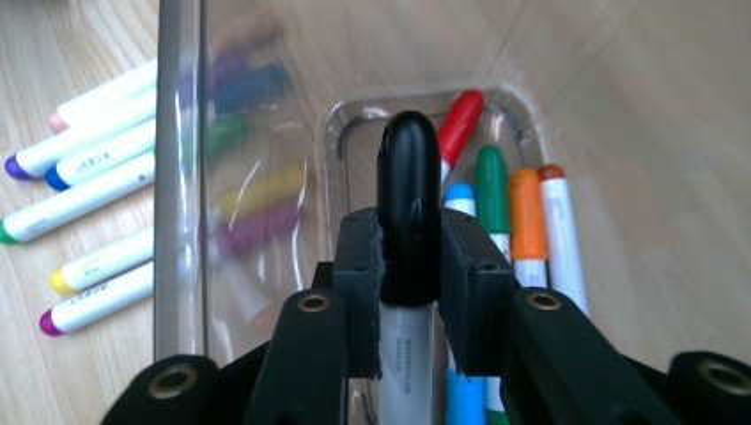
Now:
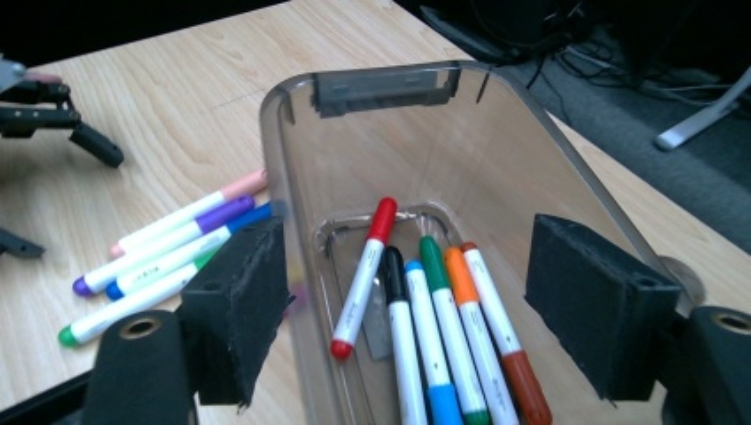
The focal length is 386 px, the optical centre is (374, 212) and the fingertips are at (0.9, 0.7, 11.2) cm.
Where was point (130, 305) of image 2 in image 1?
[76, 201]
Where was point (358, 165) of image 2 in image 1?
[408, 14]
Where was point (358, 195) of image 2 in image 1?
[398, 64]
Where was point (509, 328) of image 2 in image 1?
[582, 306]
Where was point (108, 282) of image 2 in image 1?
[48, 166]
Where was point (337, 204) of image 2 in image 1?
[365, 76]
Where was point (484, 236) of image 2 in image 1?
[578, 152]
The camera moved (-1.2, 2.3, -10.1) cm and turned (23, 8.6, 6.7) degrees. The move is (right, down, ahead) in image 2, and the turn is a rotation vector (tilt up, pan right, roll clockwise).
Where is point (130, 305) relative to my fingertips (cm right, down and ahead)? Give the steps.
Same point in image 1: (76, 201)
Lens distortion: small
With the camera's turn undone = (76, 201) rotated by (-23, -8.6, -6.7) degrees = (-58, 425)
Shift in x = -58 - 130 = -188 px
Pixels from centre = -58 - 374 = -432 px
Depth = (focal length * move right - pixels from centre * move ahead) / shift = (386 * (-1.2) - (-432) * (-10.1)) / (-188) = (-463.2 - 4363.2) / (-188) = -4826.4 / (-188) = 25.7 cm
Right of the camera ≈ -16.5 cm
Down from the camera ≈ 6.2 cm
Offset = (right, down, depth) - fingertips = (-16.5, 6.2, 25.7) - (0.9, 0.7, 11.2) = (-17.4, 5.5, 14.5) cm
Between the fingers? no
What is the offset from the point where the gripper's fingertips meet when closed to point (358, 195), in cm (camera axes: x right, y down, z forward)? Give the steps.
Same point in image 1: (398, 64)
Lens distortion: small
With the camera's turn undone = (398, 64) rotated by (-23, -8.6, -6.7) degrees = (332, 227)
Shift in y = 227 - 195 = 32 px
Pixels from centre = 227 - 212 = 15 px
Depth = (focal length * move down - pixels from centre * move ahead) / shift = (386 * 2.3 - 15 * (-10.1)) / 32 = (887.8 - (-151.5)) / 32 = 1039.3 / 32 = 32.5 cm
Right of the camera = (x - centre x) * depth / focal length = (358 - 374) * 32.5 / 386 = -1.3 cm
Down from the camera = (y - centre y) * depth / focal length = (195 - 212) * 32.5 / 386 = -1.4 cm
Offset = (right, down, depth) - fingertips = (-1.3, -1.4, 32.5) - (0.9, 0.7, 11.2) = (-2.2, -2.1, 21.3) cm
Between the fingers? no
